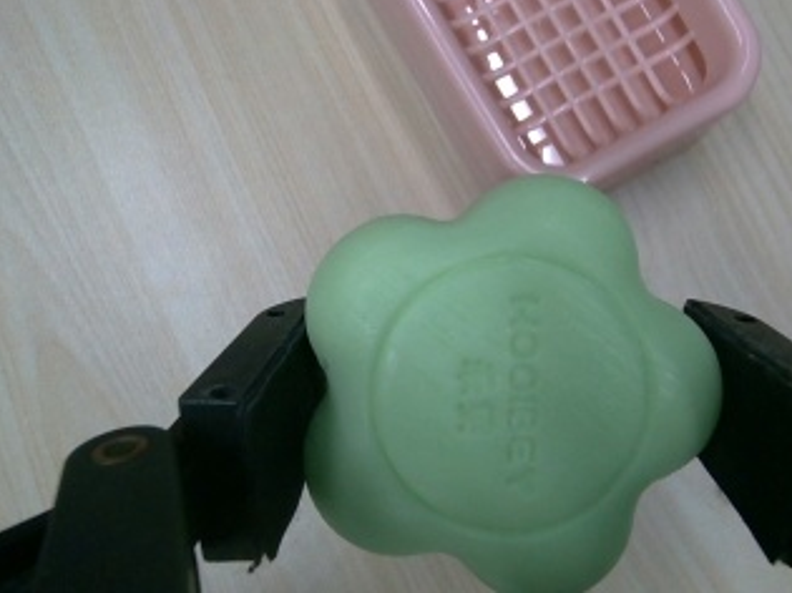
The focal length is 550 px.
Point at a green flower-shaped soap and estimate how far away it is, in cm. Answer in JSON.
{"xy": [524, 398], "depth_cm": 6.7}
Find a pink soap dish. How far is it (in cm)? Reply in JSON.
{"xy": [579, 79], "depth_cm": 16.8}
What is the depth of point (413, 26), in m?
0.155
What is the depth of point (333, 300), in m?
0.071
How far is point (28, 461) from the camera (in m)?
0.167
